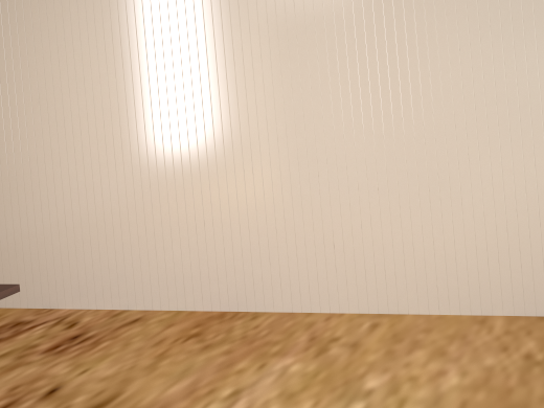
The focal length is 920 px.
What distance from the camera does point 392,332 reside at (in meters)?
4.40

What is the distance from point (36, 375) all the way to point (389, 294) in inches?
67.2

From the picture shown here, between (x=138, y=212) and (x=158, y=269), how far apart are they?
32cm

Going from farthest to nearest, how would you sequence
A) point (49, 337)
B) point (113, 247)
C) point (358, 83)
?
point (113, 247), point (49, 337), point (358, 83)

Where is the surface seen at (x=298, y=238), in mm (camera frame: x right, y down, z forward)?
(137, 169, 4804)

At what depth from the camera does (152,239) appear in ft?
16.8

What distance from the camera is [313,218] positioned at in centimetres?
476

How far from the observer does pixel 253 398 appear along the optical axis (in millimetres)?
3738

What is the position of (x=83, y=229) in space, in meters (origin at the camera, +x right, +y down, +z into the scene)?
(-1.06, 0.14, 5.27)

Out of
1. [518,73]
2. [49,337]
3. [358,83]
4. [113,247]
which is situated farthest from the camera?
[113,247]

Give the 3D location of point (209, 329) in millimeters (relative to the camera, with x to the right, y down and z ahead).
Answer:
(-308, 611, 4732)

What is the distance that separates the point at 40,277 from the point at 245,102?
1647mm

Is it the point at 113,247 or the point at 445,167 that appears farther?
the point at 113,247

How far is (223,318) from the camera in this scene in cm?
490

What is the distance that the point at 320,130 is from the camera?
15.3ft

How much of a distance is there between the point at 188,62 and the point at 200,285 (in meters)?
1.19

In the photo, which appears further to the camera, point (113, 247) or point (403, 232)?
point (113, 247)

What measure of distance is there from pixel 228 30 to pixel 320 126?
697mm

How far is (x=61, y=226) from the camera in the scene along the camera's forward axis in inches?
209

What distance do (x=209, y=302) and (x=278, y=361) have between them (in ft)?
3.26

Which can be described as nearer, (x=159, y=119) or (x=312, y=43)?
(x=312, y=43)

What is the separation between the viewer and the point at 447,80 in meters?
4.38

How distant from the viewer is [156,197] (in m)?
5.06
